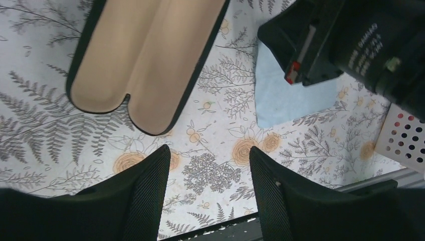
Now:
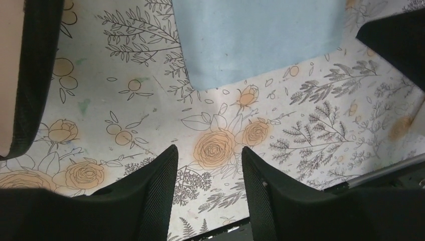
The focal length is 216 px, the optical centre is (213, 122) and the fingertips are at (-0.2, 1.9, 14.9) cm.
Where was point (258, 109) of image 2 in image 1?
[273, 127]
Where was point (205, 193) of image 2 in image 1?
[235, 185]
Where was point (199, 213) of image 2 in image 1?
[230, 201]
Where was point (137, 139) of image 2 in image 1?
[201, 139]
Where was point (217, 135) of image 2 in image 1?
[247, 142]
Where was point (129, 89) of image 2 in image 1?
[204, 107]
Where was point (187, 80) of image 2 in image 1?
[235, 105]
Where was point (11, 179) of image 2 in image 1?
[129, 158]
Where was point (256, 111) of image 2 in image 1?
[272, 128]
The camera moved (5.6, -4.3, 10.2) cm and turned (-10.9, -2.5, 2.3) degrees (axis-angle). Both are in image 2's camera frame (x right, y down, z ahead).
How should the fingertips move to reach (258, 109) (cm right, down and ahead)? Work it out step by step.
In image 1: (273, 127)
Lens distortion: small
Corrected for the turn = (273, 127) rotated by (10.9, 2.5, -2.3) degrees = (284, 83)
Shift in x = 284 - 258 = 26 px
Pixels from centre = 284 - 213 = 71 px
Depth = (focal length * move right - pixels from centre * move ahead) / shift = (216 * 5.6 - 71 * 10.2) / 26 = (1209.6 - 724.2) / 26 = 485.4 / 26 = 18.7 cm
Right of the camera = (x - centre x) * depth / focal length = (258 - 213) * 18.7 / 216 = 3.9 cm
Down from the camera = (y - centre y) * depth / focal length = (109 - 122) * 18.7 / 216 = -1.1 cm
Offset = (right, down, depth) - fingertips = (3.9, -1.1, 18.7) - (-0.2, 1.9, 14.9) = (4.1, -3.0, 3.8) cm
Would closing now pinch that exact spot? no
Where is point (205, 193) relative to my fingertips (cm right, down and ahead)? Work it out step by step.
In image 1: (235, 185)
Lens distortion: small
Corrected for the turn = (235, 185) rotated by (10.9, 2.5, -2.3) degrees = (245, 141)
Shift in y = 141 - 193 = -52 px
Pixels from centre = 141 - 122 = 19 px
Depth = (focal length * move down - pixels from centre * move ahead) / shift = (216 * (-4.3) - 19 * 10.2) / (-52) = (-928.8 - 193.8) / (-52) = -1122.6 / (-52) = 21.6 cm
Right of the camera = (x - centre x) * depth / focal length = (205 - 213) * 21.6 / 216 = -0.8 cm
Down from the camera = (y - centre y) * depth / focal length = (193 - 122) * 21.6 / 216 = 7.1 cm
Offset = (right, down, depth) - fingertips = (-0.8, 7.1, 21.6) - (-0.2, 1.9, 14.9) = (-0.6, 5.2, 6.7) cm
Would closing now pinch that exact spot? no
